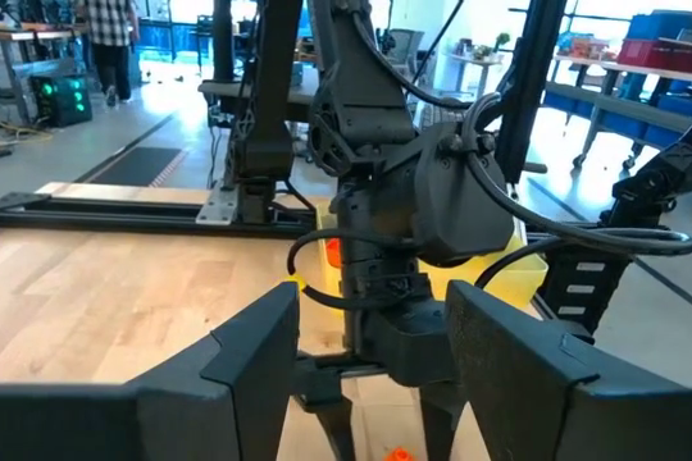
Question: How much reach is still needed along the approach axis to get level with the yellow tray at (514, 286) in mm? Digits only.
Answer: 316

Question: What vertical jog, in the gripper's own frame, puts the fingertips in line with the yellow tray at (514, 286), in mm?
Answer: down 156

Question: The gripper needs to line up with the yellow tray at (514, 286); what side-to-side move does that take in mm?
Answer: right 189

